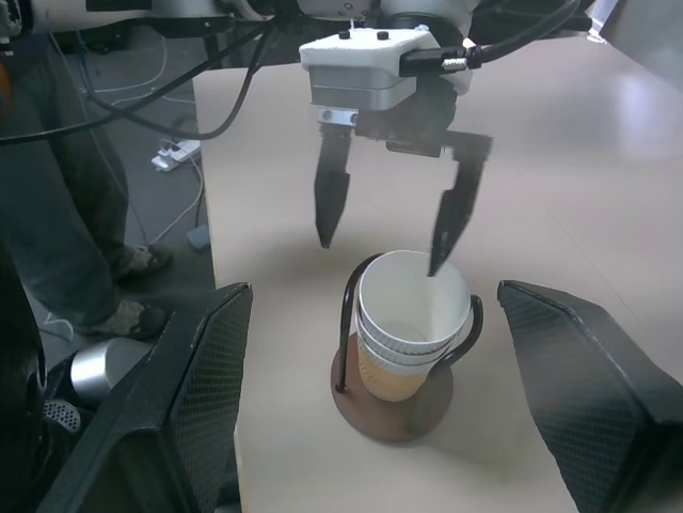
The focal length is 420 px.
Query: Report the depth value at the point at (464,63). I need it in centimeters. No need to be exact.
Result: 17cm.
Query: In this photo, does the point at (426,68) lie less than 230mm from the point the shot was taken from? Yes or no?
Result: Yes.
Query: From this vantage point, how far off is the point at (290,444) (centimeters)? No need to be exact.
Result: 33cm.
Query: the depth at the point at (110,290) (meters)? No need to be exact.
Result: 1.03m.
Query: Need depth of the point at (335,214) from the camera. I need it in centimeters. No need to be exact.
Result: 28cm.
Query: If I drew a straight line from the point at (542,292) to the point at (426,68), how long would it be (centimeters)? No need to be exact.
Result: 13cm.
